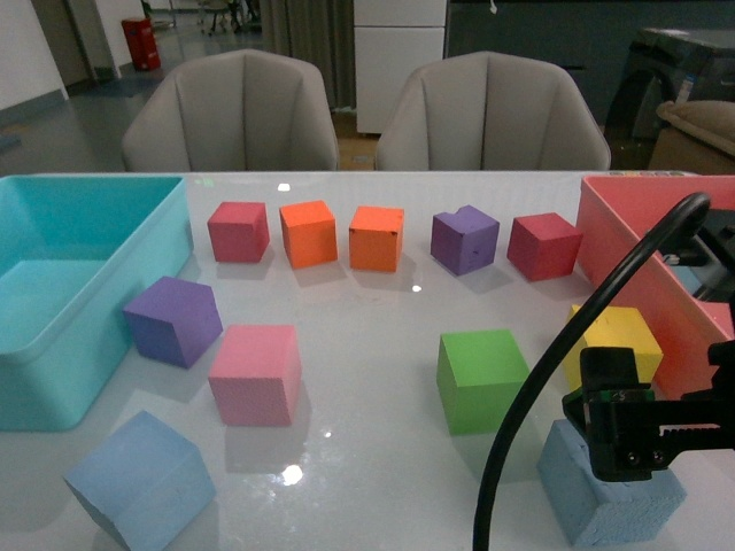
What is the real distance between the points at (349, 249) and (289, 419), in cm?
24.1
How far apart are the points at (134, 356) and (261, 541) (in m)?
0.236
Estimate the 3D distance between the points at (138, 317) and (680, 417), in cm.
41.6
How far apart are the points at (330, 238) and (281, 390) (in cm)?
25.3
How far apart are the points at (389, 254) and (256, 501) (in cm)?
31.6
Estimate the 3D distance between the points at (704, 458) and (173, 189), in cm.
60.8
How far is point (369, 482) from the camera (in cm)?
34.4
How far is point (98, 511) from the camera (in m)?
0.268
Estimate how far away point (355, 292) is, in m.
0.553
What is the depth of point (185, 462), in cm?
29.3
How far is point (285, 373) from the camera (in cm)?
35.8
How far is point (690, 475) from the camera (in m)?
0.361
